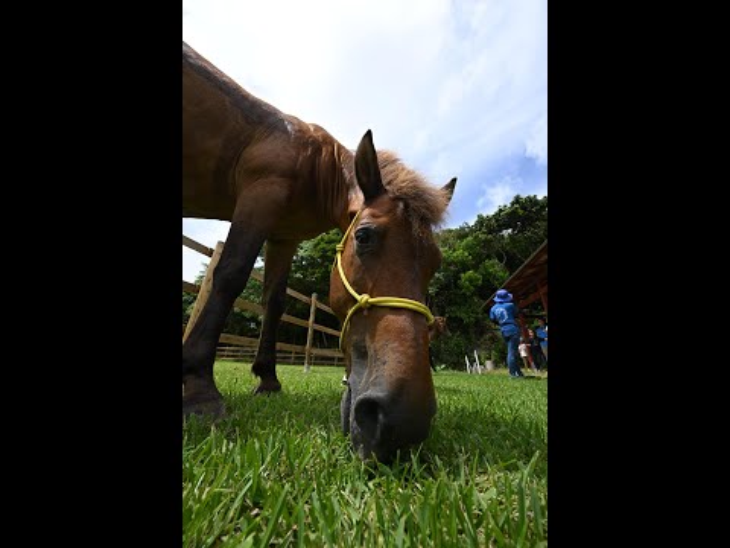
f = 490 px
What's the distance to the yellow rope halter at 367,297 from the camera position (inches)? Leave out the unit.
35.4
